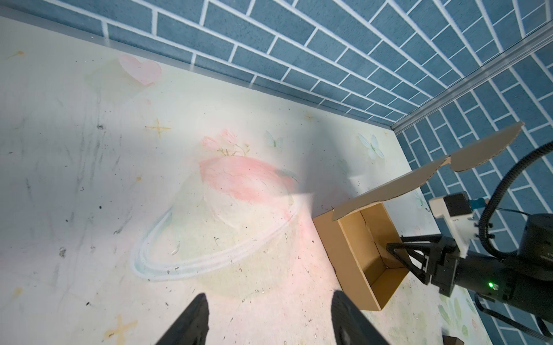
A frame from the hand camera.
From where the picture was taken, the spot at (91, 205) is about 0.197 meters away.
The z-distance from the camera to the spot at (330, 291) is 0.311 meters.
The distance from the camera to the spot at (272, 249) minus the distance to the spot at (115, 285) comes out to 0.099 meters.
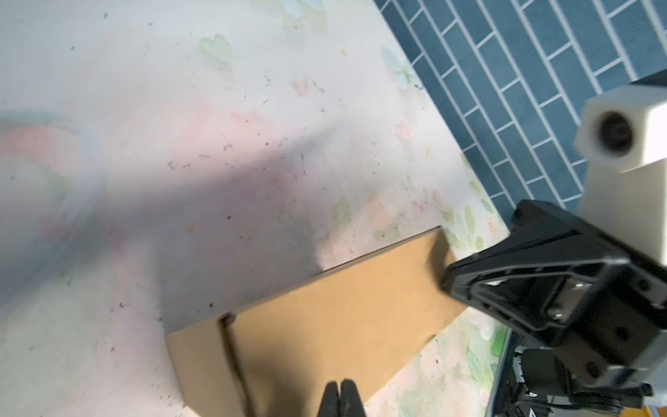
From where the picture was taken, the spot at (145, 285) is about 0.213 meters away.
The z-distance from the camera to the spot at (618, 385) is 0.142 meters.
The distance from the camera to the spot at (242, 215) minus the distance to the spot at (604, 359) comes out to 0.133 meters.
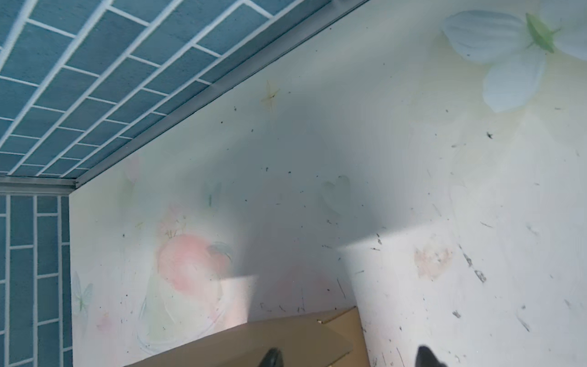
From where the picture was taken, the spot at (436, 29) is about 0.233 meters away.
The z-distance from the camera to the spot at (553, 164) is 0.175 meters.
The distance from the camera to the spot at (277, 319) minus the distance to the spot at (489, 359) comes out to 0.129 meters.
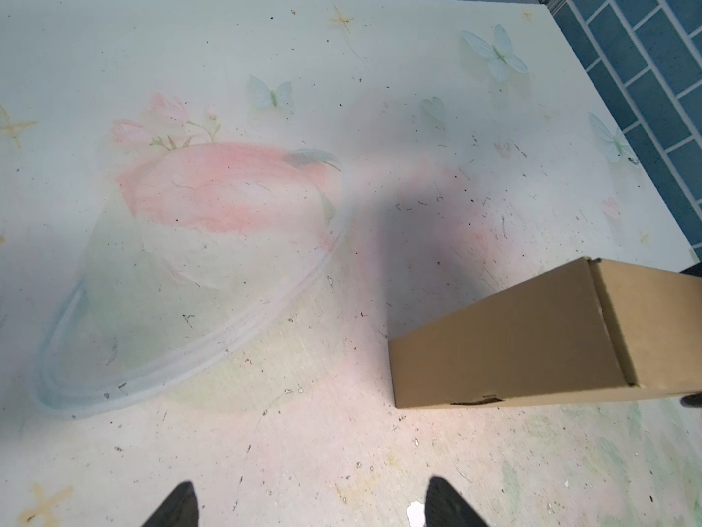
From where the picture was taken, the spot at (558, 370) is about 0.156 meters away.
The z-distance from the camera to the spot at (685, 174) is 0.625 meters.
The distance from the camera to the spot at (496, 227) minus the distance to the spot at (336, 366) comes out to 0.140 meters.
